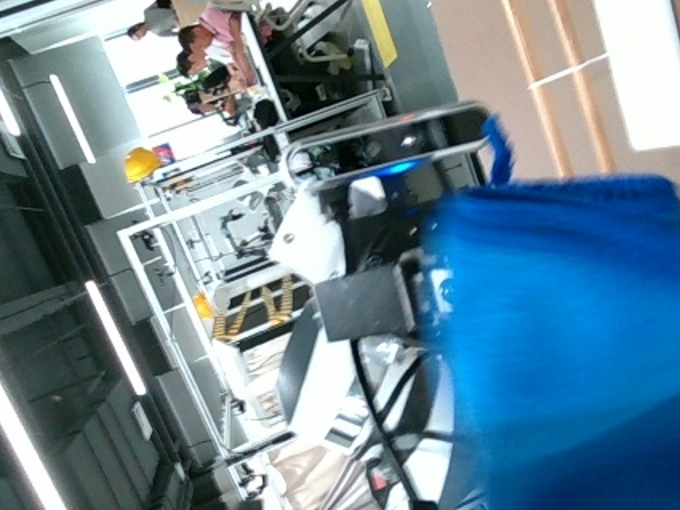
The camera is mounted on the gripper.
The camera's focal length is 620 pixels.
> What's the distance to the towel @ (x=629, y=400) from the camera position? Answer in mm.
The depth is 181 millimeters.
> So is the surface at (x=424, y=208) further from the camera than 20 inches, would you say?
Nope.
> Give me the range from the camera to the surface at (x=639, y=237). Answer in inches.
It's roughly 7.3 inches from the lens.
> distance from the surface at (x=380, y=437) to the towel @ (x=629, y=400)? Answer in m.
Around 0.151 meters.
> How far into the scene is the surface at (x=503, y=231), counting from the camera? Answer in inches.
I'd estimate 7.5 inches.
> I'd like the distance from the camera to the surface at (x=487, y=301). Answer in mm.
About 190 millimeters.
